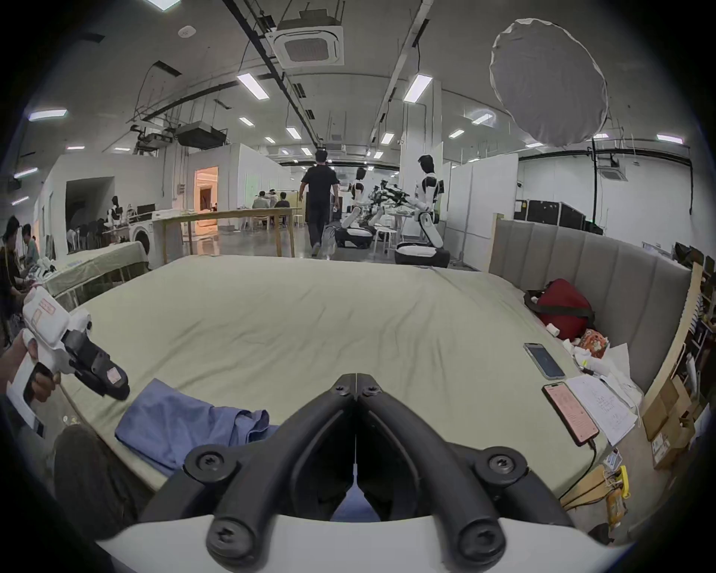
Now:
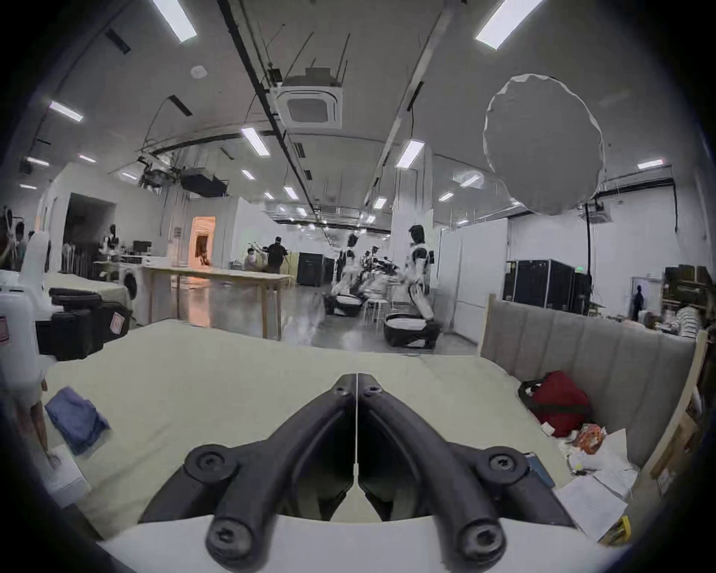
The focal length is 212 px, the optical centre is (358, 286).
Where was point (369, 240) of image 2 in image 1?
[377, 175]
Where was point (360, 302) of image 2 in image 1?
[371, 234]
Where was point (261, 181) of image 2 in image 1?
[261, 126]
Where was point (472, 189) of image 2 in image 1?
[484, 127]
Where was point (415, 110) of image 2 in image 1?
[421, 46]
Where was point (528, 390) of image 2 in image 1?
[533, 297]
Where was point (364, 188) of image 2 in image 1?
[370, 125]
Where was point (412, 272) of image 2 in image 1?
[422, 201]
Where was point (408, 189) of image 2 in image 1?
[416, 124]
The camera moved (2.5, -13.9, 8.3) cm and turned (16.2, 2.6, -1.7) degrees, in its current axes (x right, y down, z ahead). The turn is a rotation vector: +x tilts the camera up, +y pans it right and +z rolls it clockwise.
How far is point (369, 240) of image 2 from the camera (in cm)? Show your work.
Same point in image 1: (377, 175)
Lens distortion: too large to triangulate
Depth by eye: about 812.0 cm
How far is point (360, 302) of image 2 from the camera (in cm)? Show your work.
Same point in image 1: (371, 234)
Lens distortion: small
Corrected for the turn = (371, 234) rotated by (-16.2, -2.6, 1.7) degrees = (362, 295)
Shift in y = 295 - 302 = -7 px, too small to triangulate
Depth by eye: about 391.5 cm
